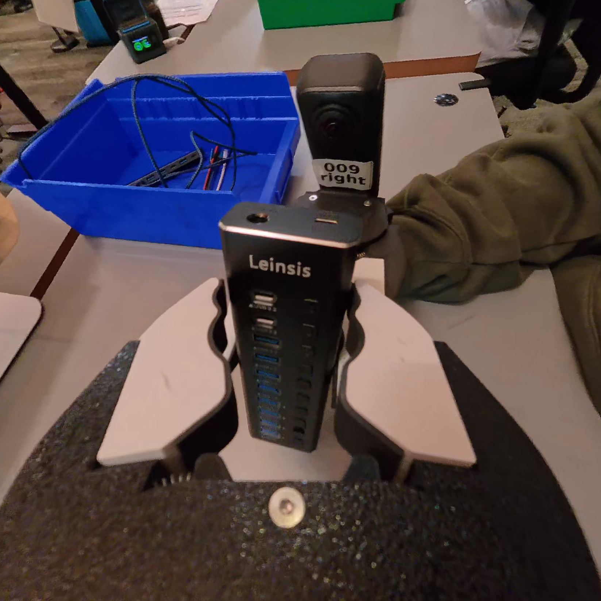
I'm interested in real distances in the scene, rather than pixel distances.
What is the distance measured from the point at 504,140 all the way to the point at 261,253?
0.31 metres

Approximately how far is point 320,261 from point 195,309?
4.7cm

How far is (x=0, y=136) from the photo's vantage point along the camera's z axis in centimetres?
194.1

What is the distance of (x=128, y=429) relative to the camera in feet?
0.21

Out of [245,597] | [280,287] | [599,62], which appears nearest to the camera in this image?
[245,597]

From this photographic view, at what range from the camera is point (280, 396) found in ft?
0.51

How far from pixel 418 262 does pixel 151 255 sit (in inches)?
12.58

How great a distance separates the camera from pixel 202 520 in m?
0.05

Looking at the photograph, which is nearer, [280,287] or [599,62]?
[280,287]

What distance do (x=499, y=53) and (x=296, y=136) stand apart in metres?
0.83

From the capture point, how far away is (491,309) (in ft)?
0.97

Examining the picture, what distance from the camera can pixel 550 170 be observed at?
270mm

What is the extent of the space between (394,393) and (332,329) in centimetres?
4.9

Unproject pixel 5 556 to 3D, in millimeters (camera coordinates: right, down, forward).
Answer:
(-47, 41, 44)

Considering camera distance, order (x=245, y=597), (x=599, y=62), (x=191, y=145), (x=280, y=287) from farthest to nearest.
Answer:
(x=599, y=62) > (x=191, y=145) > (x=280, y=287) > (x=245, y=597)

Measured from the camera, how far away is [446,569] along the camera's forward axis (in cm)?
4.3

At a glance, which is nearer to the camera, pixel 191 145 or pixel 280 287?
pixel 280 287

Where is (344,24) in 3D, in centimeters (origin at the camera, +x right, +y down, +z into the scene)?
(8.8, -56.3, 61.4)

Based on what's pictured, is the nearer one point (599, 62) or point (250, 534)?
point (250, 534)

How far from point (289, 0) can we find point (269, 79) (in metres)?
0.39

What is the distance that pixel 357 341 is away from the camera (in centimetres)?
9.8

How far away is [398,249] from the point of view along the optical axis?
188 mm

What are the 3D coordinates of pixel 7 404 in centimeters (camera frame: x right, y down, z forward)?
(-30.7, 10.8, 29.2)
